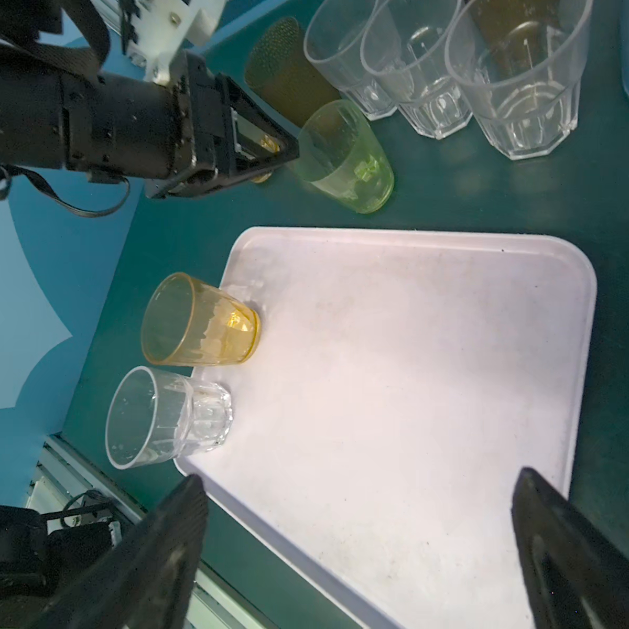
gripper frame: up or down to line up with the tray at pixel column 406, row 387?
Shift down.

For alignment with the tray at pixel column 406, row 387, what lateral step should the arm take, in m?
About 0.047 metres to the right.

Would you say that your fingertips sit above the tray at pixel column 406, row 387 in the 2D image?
No.

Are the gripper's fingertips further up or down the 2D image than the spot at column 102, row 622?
In the 2D image, the gripper's fingertips appear further up.

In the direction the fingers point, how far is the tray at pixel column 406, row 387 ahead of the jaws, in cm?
Roughly 15.6 centimetres ahead of the tips.

